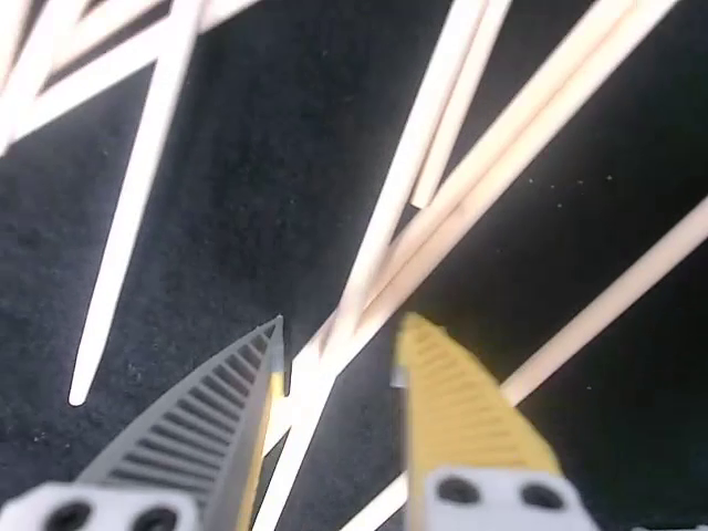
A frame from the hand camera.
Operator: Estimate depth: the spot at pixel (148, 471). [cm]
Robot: 7.9 cm.
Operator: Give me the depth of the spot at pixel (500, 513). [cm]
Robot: 7.0 cm from the camera.
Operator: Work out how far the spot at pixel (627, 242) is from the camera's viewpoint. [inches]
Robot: Roughly 4.6 in.
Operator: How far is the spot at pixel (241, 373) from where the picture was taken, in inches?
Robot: Depth: 4.2 in.
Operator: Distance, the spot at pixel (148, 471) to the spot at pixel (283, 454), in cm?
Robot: The distance is about 7.2 cm.
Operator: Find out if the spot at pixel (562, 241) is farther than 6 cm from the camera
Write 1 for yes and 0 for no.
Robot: 1
